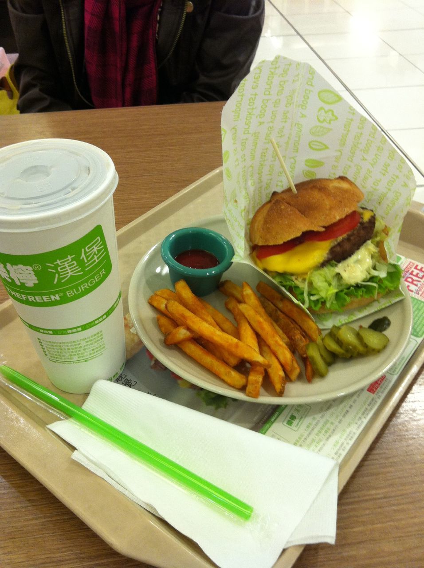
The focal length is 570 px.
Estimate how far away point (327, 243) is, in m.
0.50
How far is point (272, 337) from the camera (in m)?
0.43
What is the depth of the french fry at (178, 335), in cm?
42.5
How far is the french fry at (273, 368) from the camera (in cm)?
41.1
